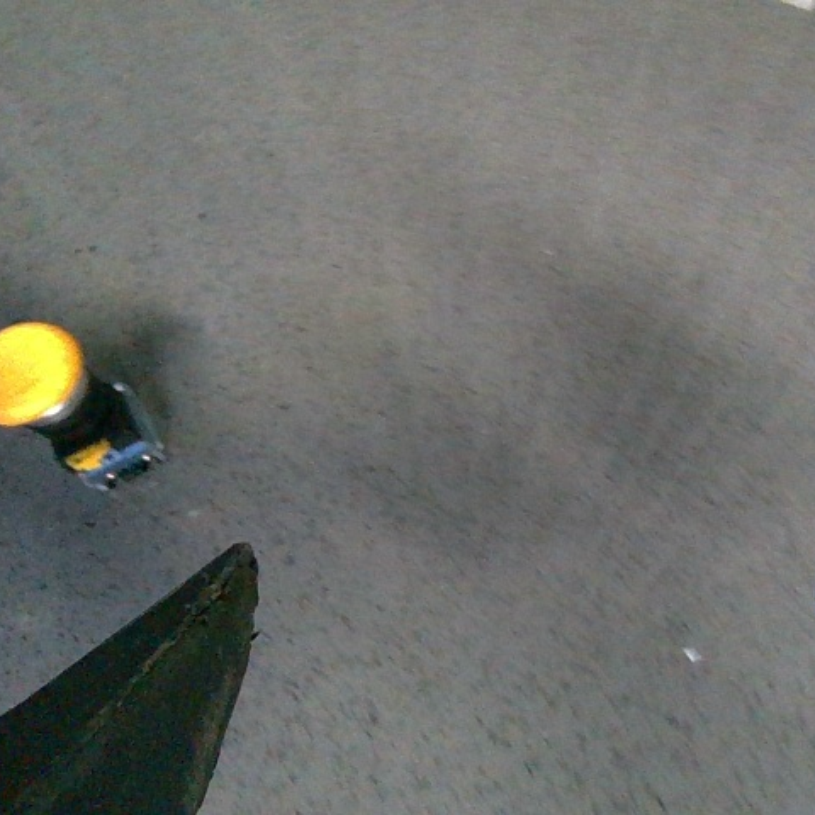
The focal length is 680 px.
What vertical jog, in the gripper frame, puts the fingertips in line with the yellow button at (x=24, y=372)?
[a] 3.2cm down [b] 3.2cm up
a
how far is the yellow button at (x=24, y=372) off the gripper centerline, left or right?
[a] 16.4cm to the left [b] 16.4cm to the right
a
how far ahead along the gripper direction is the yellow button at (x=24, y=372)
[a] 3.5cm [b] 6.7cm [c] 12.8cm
c
